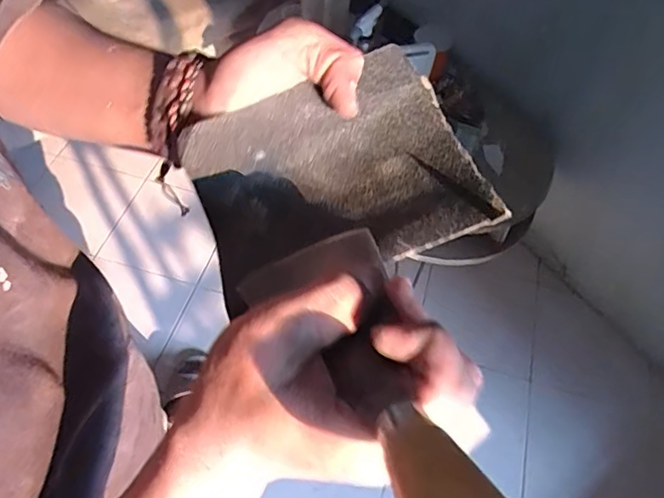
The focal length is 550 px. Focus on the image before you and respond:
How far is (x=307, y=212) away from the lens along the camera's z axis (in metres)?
0.298

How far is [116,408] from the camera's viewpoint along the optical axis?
1.083 feet

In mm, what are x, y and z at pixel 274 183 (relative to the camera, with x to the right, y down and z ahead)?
(-32, -37, 306)

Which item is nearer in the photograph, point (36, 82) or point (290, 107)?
point (290, 107)

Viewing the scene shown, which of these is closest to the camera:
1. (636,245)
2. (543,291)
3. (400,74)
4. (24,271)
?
(24,271)

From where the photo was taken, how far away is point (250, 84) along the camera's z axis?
27.0 centimetres

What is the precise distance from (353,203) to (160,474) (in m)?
0.156

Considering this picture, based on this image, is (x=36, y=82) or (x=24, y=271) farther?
(x=36, y=82)

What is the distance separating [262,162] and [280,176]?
0.043 feet

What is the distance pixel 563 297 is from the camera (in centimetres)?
169.7

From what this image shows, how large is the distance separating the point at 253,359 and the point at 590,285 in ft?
5.412

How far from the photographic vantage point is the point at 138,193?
5.955 feet

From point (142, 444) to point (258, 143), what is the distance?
8.42 inches

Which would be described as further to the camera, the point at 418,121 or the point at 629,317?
the point at 629,317

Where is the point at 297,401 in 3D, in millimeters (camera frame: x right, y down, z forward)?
(-12, 53, 192)

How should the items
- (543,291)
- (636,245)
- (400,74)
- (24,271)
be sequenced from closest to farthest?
(24,271) < (400,74) < (636,245) < (543,291)

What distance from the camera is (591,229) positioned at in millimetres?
1573

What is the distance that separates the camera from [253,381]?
19.5cm

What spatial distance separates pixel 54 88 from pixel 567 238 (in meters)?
1.576

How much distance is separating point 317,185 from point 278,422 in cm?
14.7

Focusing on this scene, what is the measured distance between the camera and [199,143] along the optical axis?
27.3cm

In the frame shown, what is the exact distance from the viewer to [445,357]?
0.187 metres

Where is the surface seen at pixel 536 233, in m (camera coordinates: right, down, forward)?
(0.633, -0.049, 1.704)
